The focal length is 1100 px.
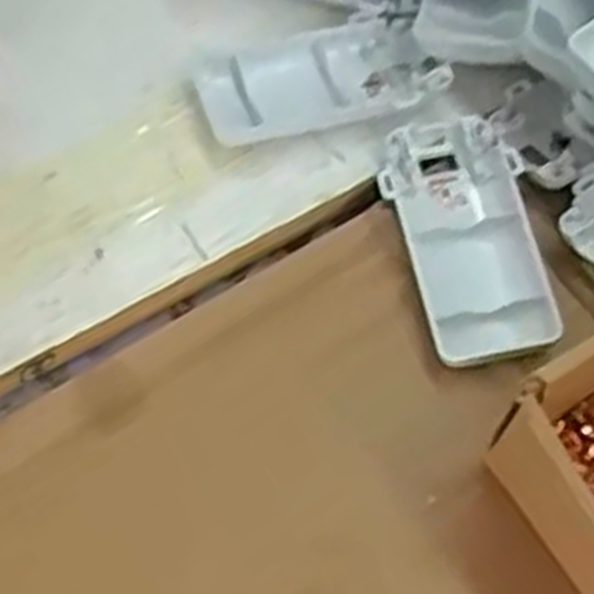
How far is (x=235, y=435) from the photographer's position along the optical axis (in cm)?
38.6

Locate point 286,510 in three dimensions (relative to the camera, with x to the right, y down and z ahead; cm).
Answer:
(-0.4, 7.3, 37.3)

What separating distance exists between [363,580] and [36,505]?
0.373 feet

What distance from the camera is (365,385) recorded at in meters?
0.393

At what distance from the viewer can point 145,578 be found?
36.4cm

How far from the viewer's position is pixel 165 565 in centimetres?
36.6

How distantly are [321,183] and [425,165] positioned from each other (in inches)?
1.65

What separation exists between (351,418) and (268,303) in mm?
53

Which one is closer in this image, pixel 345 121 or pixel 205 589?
pixel 205 589

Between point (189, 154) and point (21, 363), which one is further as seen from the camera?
point (189, 154)

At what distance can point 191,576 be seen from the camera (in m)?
0.364

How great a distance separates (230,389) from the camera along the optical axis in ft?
1.290

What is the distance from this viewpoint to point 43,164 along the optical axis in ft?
1.357

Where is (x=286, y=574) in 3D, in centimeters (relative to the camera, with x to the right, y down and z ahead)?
(-0.3, 9.2, 36.3)

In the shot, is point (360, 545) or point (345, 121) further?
point (345, 121)

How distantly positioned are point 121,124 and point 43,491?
141 millimetres

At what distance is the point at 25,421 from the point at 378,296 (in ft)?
0.440

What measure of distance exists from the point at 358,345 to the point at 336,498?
5.8 centimetres

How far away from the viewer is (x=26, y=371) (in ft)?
1.251

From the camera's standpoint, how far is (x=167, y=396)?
1.277ft

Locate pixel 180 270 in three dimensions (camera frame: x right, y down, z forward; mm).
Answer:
(-42, -10, 401)
